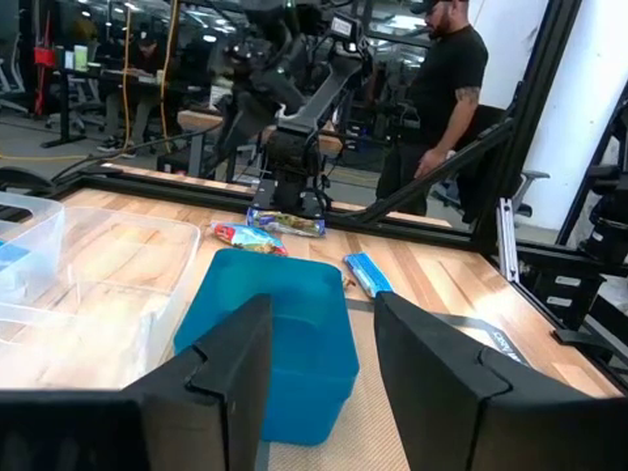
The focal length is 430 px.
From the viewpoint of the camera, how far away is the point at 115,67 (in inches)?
133.30

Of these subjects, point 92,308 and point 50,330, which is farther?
point 92,308

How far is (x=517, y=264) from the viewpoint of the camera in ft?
2.332

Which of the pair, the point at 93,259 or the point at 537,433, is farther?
the point at 93,259

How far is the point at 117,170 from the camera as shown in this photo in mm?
796

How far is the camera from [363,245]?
724 millimetres

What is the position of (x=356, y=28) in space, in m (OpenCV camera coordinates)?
(0.071, -0.354, 0.728)

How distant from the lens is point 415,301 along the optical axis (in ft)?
1.835

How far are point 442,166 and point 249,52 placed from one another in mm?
389

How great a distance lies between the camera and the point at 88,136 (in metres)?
3.722

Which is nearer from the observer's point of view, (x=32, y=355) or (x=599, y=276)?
(x=32, y=355)

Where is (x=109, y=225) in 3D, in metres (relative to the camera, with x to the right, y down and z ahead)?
(-0.296, -0.014, 0.594)

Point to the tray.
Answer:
[279,332]

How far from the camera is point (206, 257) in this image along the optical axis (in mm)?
559

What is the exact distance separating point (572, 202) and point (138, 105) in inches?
137.38

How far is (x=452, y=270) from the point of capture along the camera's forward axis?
0.689 metres

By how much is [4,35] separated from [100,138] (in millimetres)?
1212

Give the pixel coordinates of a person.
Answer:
(441, 79)

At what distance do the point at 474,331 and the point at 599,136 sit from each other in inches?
126.86
